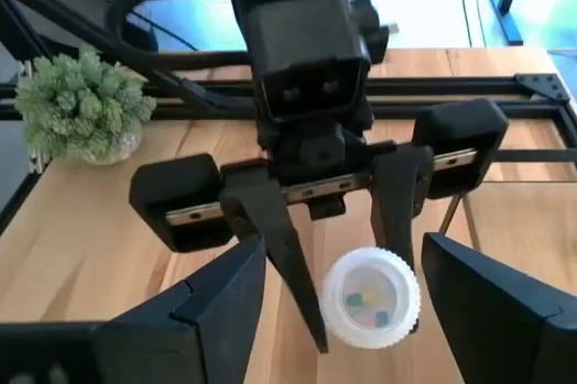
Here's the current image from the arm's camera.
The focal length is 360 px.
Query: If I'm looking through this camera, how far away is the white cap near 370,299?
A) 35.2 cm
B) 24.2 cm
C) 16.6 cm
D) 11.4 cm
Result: D)
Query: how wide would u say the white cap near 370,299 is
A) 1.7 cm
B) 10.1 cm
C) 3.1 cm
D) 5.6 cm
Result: C)
